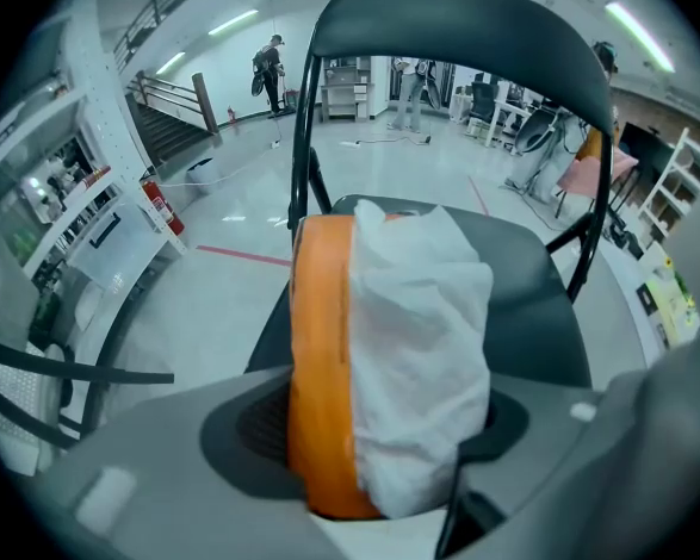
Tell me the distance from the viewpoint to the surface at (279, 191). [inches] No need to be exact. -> 46 in
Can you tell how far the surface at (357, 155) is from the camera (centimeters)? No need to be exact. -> 150 cm
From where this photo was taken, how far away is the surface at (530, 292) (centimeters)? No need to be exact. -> 16 cm
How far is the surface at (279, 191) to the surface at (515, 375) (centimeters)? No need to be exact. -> 145 cm
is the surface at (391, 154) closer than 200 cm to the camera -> Yes
